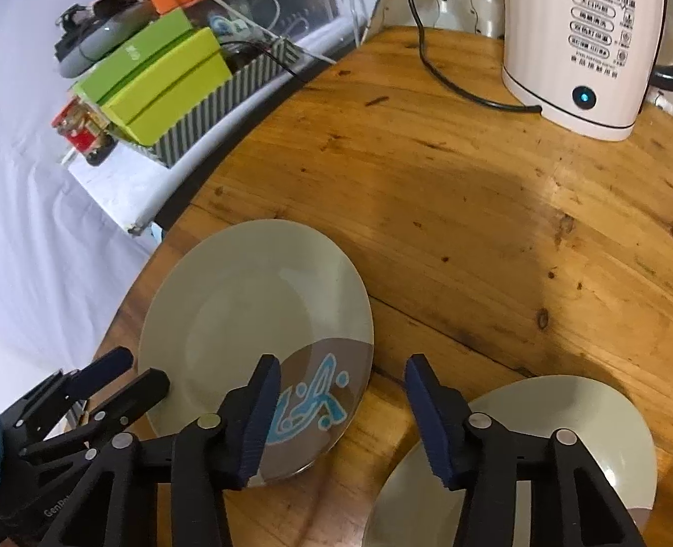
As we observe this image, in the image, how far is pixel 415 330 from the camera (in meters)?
0.145

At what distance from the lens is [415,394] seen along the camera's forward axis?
0.307 feet

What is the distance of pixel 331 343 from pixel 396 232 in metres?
0.075

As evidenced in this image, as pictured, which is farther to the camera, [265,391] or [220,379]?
[220,379]

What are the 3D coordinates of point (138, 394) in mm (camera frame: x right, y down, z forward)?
(-106, 63, 128)

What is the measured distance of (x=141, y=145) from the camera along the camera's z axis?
0.909ft

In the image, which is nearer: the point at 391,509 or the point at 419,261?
the point at 391,509

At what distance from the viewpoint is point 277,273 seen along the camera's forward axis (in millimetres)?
168

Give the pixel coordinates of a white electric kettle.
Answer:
(583, 40)

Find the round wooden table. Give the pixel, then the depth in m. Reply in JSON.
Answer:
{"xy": [489, 184], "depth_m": 0.170}

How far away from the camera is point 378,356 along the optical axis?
0.474 feet

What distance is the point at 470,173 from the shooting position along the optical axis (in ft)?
0.581

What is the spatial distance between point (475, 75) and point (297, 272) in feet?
0.838

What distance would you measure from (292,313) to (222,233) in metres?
0.072

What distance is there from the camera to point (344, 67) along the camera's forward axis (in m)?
0.284

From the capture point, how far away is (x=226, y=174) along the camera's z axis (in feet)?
0.792

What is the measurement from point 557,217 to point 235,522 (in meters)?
0.259

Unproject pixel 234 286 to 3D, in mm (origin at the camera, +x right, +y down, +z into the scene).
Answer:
(-61, 8, 174)

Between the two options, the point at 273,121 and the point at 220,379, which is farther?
the point at 273,121
